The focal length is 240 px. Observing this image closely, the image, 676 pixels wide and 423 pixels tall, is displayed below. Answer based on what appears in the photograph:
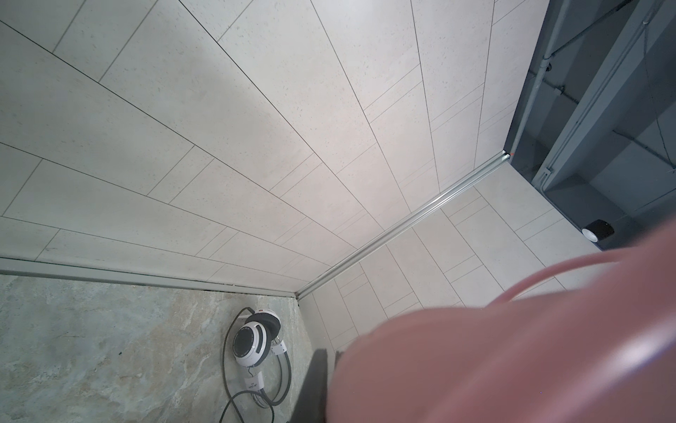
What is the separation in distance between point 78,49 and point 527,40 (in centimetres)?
72.3

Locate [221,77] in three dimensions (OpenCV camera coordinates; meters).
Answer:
(-0.144, -0.188, 0.322)

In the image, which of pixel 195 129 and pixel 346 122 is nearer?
pixel 195 129

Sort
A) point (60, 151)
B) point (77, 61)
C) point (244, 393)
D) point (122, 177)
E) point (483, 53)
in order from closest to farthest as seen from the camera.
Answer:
point (77, 61)
point (60, 151)
point (122, 177)
point (483, 53)
point (244, 393)

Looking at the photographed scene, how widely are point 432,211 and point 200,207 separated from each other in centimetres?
77.7

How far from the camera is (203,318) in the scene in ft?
1.961

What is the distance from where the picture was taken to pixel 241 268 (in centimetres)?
72.4

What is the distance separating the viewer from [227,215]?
1.739 feet

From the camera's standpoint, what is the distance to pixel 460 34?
1.343ft

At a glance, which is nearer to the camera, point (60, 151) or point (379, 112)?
point (60, 151)

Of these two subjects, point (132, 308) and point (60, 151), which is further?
point (132, 308)

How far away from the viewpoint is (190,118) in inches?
13.63

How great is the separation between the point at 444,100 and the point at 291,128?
34.8 cm

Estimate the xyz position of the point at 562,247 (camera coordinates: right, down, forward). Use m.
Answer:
(0.698, 0.062, 0.697)

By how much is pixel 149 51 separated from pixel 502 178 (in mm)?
979

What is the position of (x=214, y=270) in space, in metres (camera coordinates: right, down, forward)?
(-0.318, 0.121, 0.669)

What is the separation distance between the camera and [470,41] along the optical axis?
42.7 centimetres

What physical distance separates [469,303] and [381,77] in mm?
700

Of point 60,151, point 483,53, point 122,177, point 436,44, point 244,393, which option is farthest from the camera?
point 244,393

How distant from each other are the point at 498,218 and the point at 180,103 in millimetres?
914

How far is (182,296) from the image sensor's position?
584mm

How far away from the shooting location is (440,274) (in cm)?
82.8

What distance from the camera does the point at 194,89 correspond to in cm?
32.0
